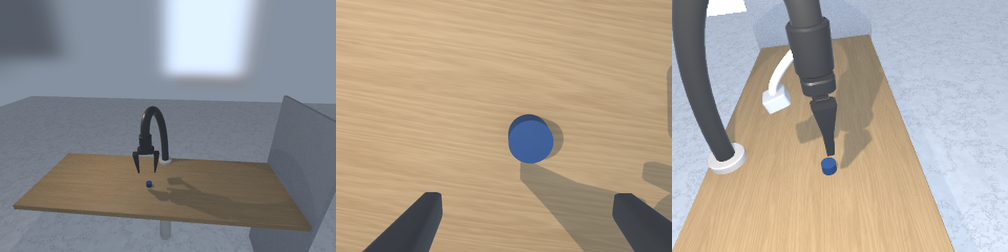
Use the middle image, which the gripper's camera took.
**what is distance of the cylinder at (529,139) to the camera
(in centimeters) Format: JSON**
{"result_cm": 19.3}

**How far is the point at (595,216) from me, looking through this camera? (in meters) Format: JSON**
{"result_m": 0.233}

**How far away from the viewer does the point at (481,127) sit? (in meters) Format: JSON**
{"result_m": 0.214}

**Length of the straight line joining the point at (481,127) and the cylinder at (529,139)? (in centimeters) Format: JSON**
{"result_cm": 4.4}

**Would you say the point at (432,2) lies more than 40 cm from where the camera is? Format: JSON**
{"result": false}

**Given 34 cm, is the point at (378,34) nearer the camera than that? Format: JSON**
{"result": true}

